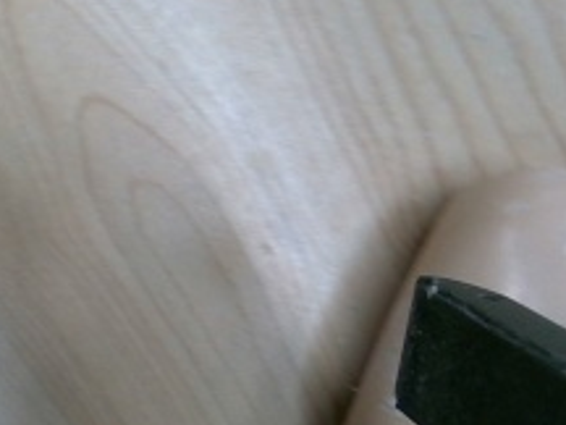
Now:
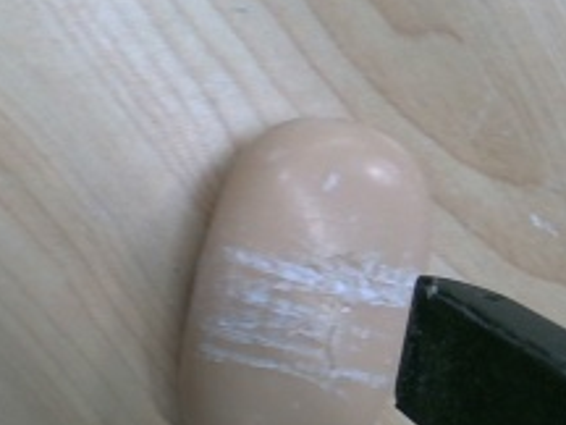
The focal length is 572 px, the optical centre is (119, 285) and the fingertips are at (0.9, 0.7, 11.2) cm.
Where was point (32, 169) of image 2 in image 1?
[224, 180]
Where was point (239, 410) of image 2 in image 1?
out of view
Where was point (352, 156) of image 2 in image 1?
out of view
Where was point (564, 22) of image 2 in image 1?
out of view
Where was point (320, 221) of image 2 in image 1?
[527, 276]
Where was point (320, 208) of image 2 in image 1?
[529, 262]
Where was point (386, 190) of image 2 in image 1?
out of view
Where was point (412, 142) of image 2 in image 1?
out of view
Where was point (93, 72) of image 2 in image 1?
[306, 83]
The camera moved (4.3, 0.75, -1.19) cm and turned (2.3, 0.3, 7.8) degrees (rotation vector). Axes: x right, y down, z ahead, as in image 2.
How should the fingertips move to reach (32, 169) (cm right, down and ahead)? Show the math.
Match in image 1: (224, 180)
Lens distortion: small
Corrected for the turn = (224, 180) rotated by (-2.3, -0.3, -7.8) degrees = (207, 191)
Shift in x = 207 - 32 = 175 px
Pixels from centre = 207 - 119 = 88 px
Depth = (focal length × move right - pixels from centre × move ahead) / shift = (572 × 4.3 - 88 × (-1.19)) / 175 = (2459.6 - (-104.72)) / 175 = 2564.32 / 175 = 14.7 cm
Right of the camera = (x - centre x) × depth / focal length = (32 - 119) × 14.7 / 572 = -2.2 cm
Down from the camera = (y - centre y) × depth / focal length = (169 - 285) × 14.7 / 572 = -3.0 cm
From the fingertips = (right, down, depth) - fingertips = (-2.2, -3.0, 14.7) - (0.9, 0.7, 11.2) = (-3.1, -3.7, 3.5) cm
If I closed now, would that point be between the fingertips? no
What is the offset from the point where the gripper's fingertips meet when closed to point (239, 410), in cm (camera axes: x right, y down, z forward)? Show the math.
Match in image 1: out of view, so can't triangulate
Estimated depth ≈ 13.7 cm
Right of the camera = (x - centre x) × depth / focal length = (239 - 119) × 13.7 / 572 = 2.9 cm
Down from the camera = (y - centre y) × depth / focal length = (410 - 285) × 13.7 / 572 = 3.0 cm
From the fingertips = (right, down, depth) - fingertips = (2.9, 3.0, 13.7) - (0.9, 0.7, 11.2) = (2.0, 2.3, 2.5) cm
If I closed now, would that point be between the fingertips? no
